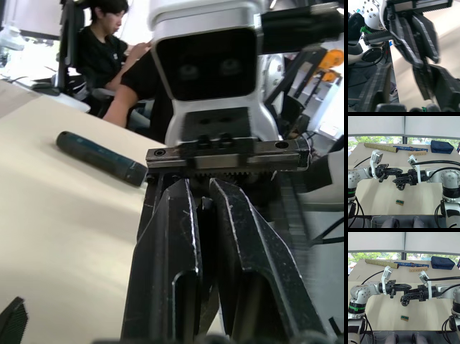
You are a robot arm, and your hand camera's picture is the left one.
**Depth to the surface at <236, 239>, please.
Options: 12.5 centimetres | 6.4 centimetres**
6.4 centimetres

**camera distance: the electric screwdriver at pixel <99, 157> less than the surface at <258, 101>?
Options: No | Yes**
No

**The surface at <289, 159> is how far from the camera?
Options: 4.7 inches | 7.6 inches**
4.7 inches

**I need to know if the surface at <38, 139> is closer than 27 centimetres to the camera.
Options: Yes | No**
No

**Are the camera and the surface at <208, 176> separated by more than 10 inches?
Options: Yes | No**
No

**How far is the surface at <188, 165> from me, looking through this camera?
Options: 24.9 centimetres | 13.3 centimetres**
13.3 centimetres

